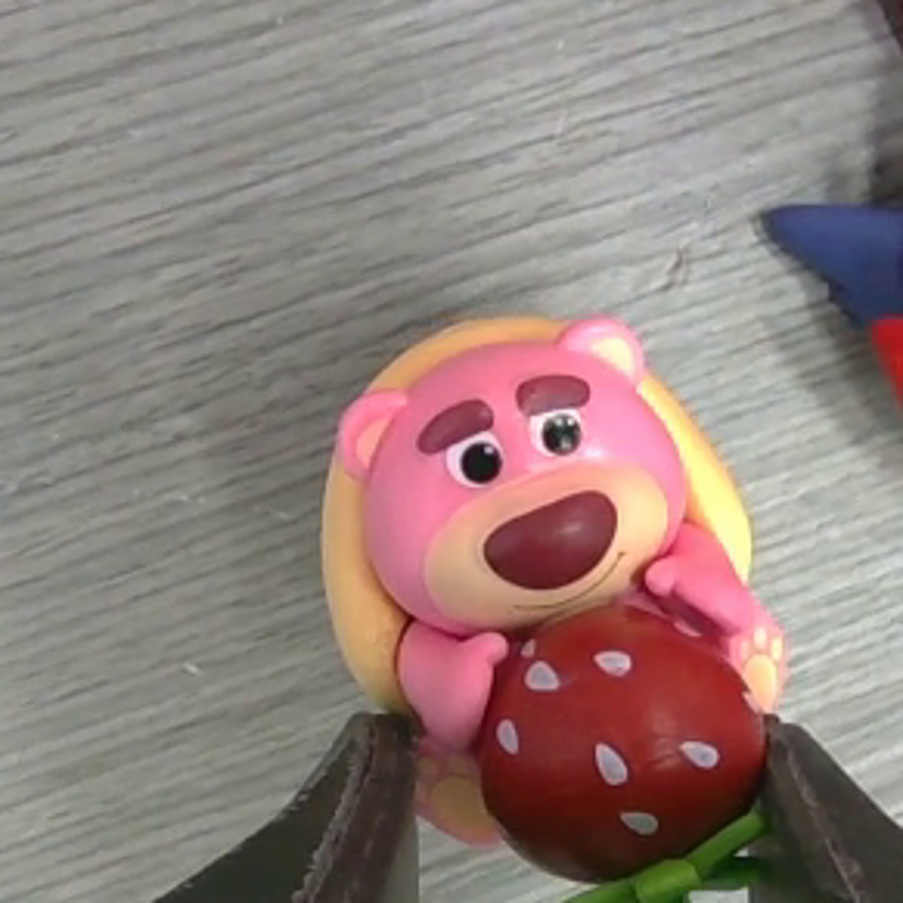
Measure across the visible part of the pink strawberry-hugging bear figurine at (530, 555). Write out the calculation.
Real span ≈ 4.9 cm
Edge pixels: (343, 646), (721, 465)
Span in pixels = √((721 - 343)² + (646 - 465)²) = 419 px
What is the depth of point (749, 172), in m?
0.183
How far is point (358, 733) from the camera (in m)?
0.133
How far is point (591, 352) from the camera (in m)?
0.134
